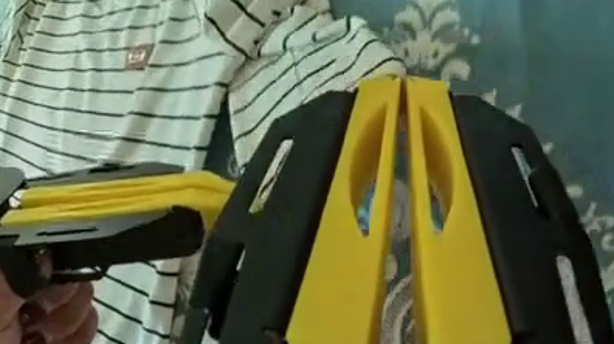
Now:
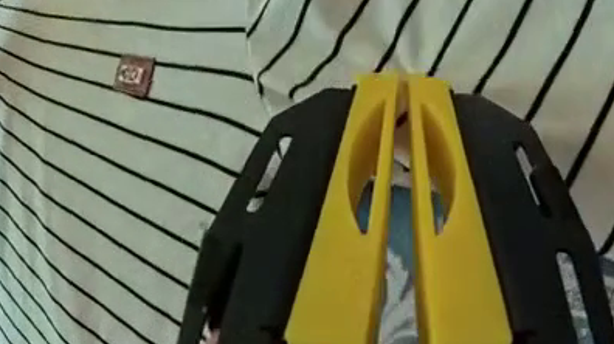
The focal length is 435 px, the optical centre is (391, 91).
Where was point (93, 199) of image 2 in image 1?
[112, 139]
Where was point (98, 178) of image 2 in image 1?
[116, 124]
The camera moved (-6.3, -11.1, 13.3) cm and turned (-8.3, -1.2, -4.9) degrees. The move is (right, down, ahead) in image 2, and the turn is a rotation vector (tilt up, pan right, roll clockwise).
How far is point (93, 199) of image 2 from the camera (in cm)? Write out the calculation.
Same point in image 1: (112, 139)
Lens distortion: too large to triangulate
Depth by eye ≈ 26.7 cm
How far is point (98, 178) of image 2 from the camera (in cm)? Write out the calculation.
Same point in image 1: (116, 124)
Lens distortion: too large to triangulate
Depth by eye ≈ 26.9 cm
